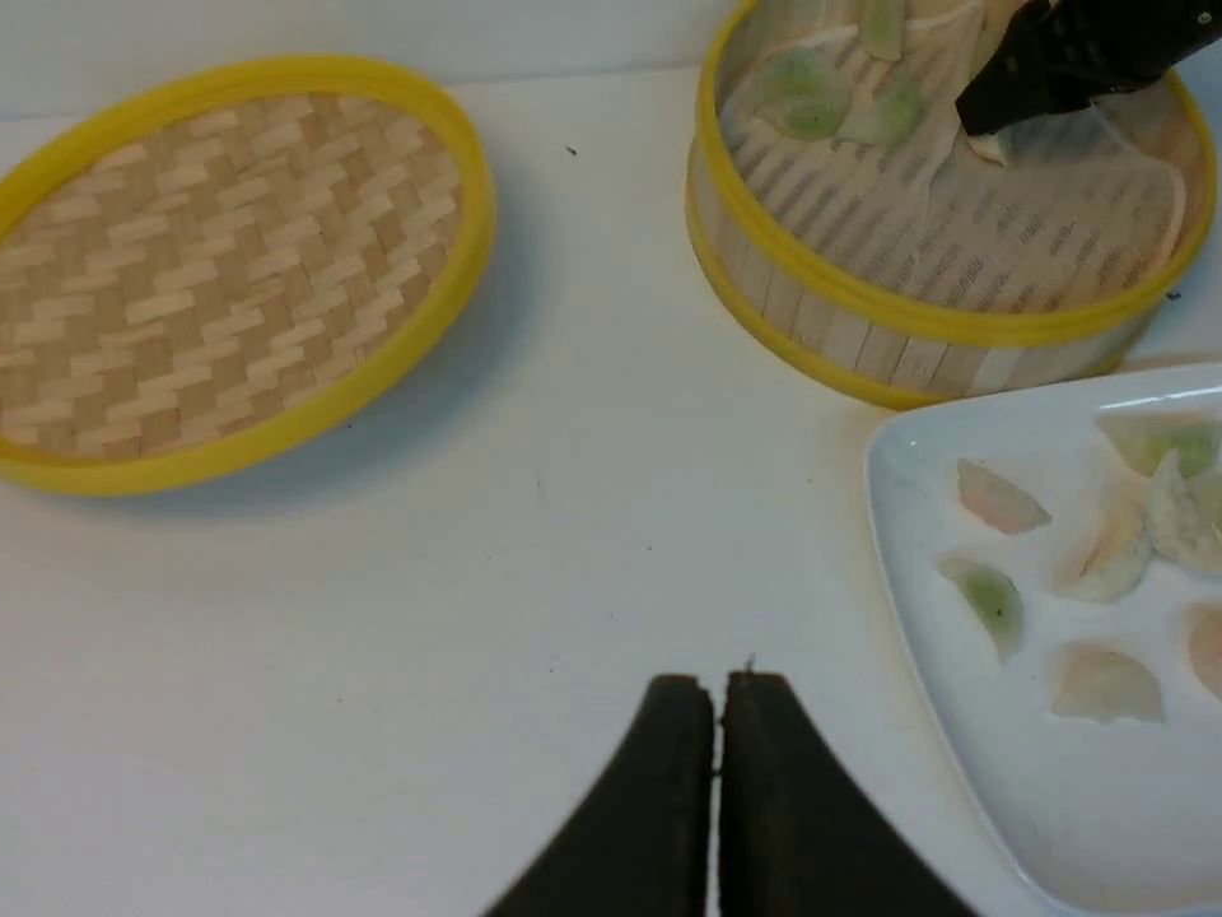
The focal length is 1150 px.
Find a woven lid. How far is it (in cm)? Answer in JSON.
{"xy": [197, 284], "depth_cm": 54.1}
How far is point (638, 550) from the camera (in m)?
0.513
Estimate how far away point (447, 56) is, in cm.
64.1
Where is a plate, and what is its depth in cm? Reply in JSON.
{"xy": [1209, 810], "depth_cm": 47.6}
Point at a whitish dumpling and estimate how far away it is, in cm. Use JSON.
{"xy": [1108, 692], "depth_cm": 49.6}
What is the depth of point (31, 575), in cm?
47.9
